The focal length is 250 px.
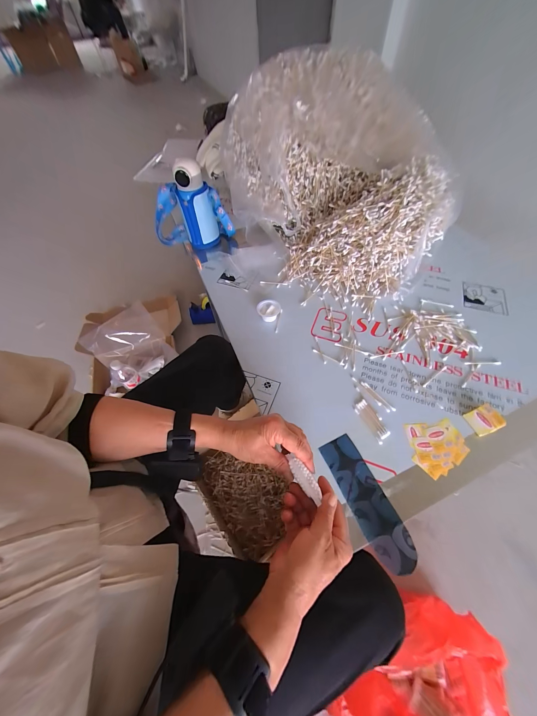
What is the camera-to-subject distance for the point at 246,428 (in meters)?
0.33

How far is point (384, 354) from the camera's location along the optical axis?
52.4cm

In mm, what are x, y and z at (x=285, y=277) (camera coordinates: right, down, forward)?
(47, -215, 662)

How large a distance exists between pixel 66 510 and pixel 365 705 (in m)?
0.69

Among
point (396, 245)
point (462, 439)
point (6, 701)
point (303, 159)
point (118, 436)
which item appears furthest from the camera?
point (303, 159)

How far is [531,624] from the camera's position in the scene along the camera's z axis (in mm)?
639

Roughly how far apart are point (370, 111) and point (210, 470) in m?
1.07

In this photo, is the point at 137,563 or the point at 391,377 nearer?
the point at 137,563

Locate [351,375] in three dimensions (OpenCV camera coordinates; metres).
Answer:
(0.169, 0.036, 0.502)

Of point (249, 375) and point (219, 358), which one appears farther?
point (219, 358)

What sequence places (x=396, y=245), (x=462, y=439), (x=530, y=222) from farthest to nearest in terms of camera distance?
(x=530, y=222), (x=396, y=245), (x=462, y=439)

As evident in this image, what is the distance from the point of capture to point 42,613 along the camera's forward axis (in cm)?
15.1

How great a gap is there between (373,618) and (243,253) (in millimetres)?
760

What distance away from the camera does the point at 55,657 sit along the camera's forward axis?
0.15 meters

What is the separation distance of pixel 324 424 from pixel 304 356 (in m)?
0.15

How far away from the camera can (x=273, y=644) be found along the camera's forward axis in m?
0.21

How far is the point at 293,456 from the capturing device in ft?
1.10

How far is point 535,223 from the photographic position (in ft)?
3.45

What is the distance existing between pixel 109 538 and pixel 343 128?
933mm

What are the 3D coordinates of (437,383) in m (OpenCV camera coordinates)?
(0.331, 0.050, 0.484)

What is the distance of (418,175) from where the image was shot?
1.690 feet

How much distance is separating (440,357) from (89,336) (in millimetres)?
1178

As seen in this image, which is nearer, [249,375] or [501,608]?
[249,375]
